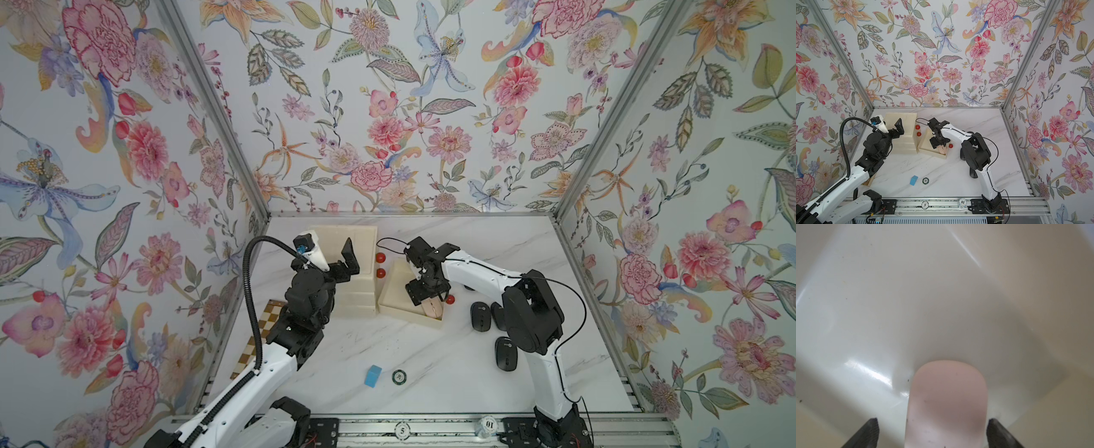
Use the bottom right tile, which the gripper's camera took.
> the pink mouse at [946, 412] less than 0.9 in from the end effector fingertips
yes
